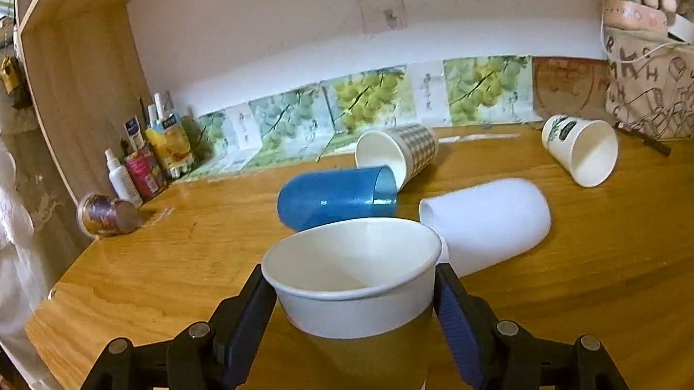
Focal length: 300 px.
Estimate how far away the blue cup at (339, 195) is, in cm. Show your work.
Physical span ≈ 11.1 cm
Edges: (277, 205), (396, 187)
Span in the image = √((396 − 277)² + (205 − 187)²) = 120 px
Depth = focal length × physical span ÷ span in the image = 300 × 11.1 ÷ 120 = 27.8 cm
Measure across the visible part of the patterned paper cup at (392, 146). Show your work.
Physical span ≈ 7.5 cm
Edges: (365, 132), (425, 165)
Span in the image = √((425 − 365)² + (165 − 132)²) = 68 px
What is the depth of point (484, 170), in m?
0.331
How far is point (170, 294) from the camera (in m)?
0.257
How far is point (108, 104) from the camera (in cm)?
44.7
